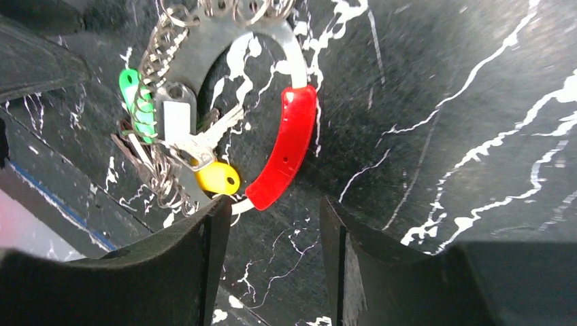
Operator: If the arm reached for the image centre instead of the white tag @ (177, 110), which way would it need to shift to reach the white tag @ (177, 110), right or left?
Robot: Left.
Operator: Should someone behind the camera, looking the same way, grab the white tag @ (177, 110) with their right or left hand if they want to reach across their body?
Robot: Right.
